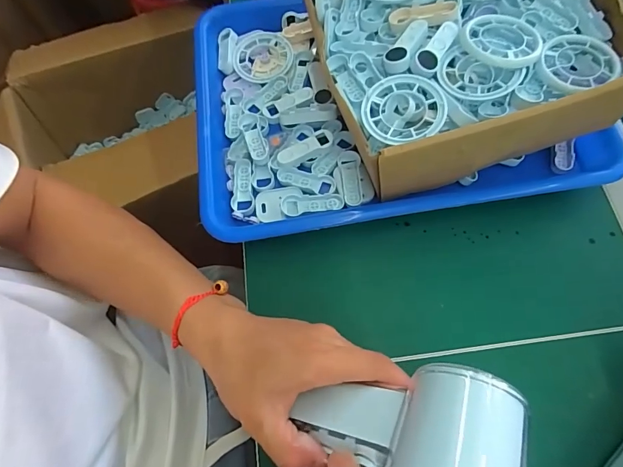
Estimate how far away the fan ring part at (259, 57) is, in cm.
38.1
